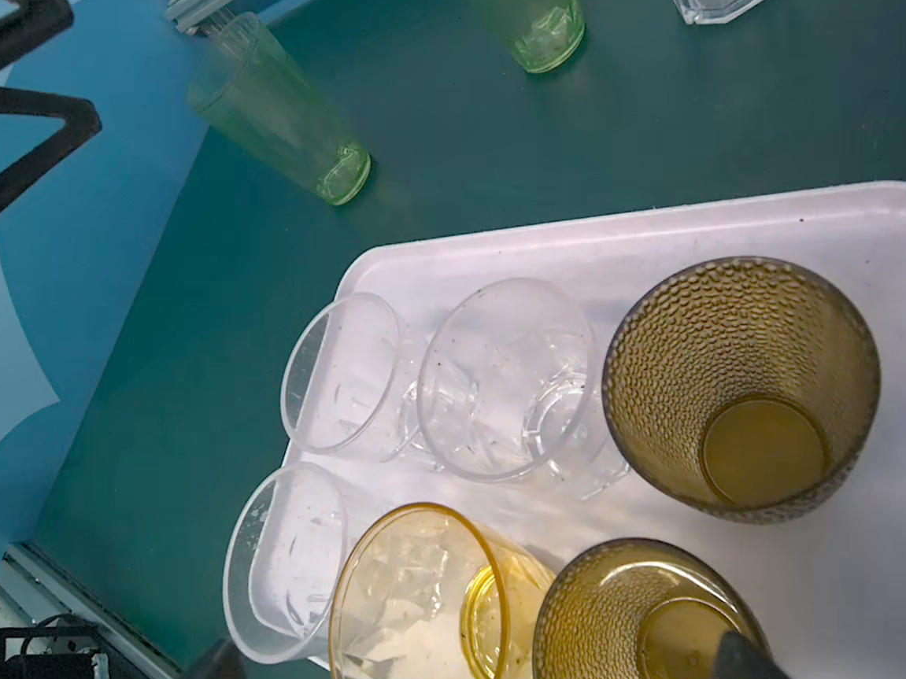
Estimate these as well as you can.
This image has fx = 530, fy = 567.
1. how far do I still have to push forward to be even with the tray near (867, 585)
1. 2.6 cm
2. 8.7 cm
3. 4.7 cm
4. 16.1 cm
2
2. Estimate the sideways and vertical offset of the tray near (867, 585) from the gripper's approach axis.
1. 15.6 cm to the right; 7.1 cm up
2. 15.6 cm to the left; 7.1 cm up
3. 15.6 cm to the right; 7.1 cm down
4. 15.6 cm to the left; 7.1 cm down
3
